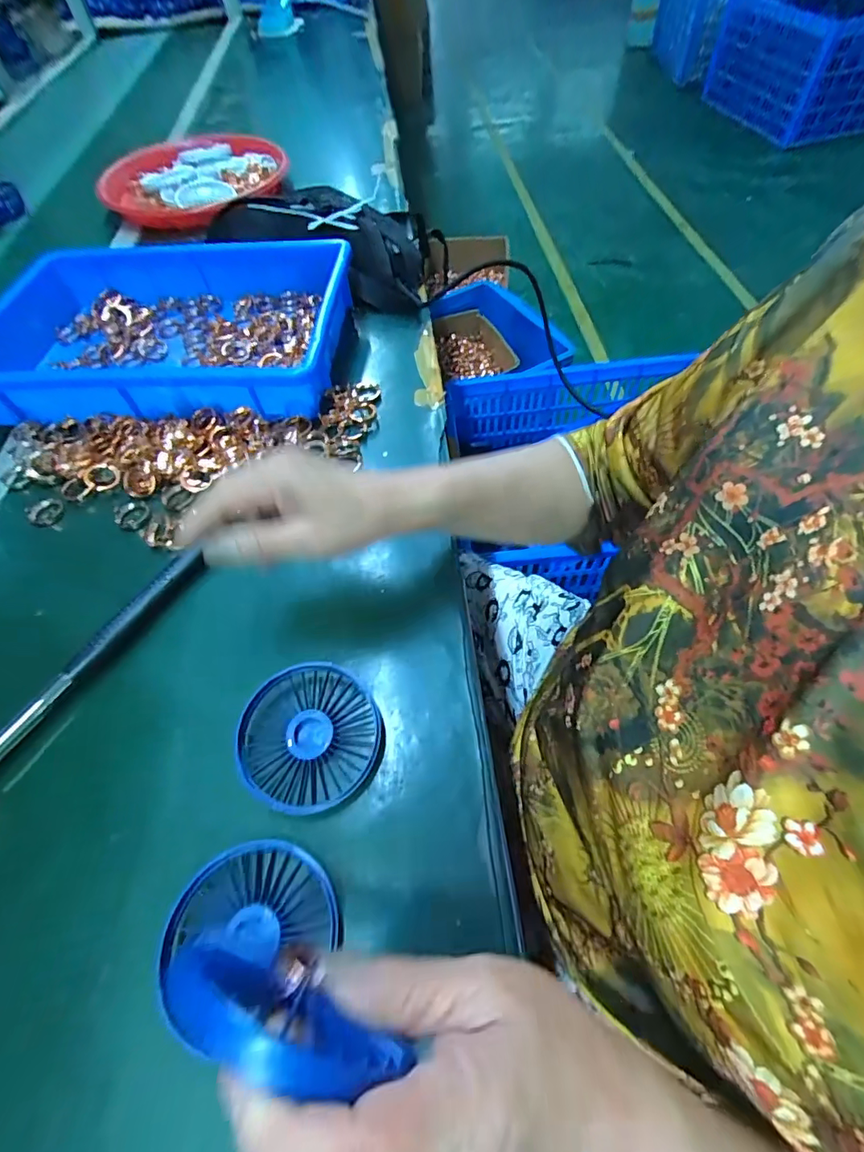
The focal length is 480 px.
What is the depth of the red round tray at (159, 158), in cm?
72.5
